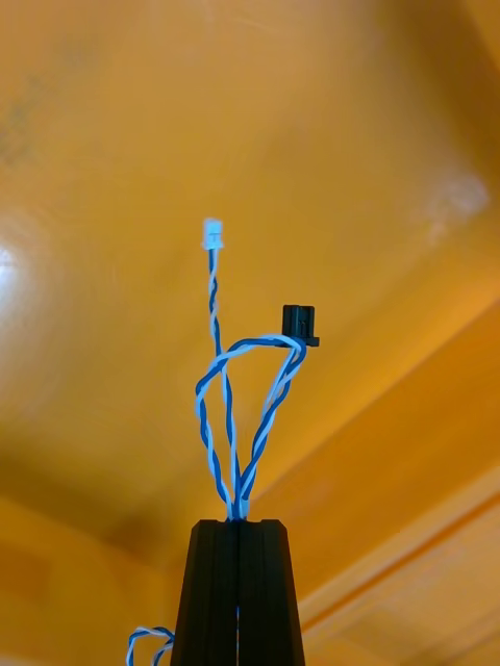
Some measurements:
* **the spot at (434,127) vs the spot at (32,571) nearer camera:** The spot at (434,127)
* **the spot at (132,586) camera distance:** 242 millimeters
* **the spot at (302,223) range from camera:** 175 millimeters
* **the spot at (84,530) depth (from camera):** 240 millimeters
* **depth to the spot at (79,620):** 209 millimeters
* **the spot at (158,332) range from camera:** 188 millimeters
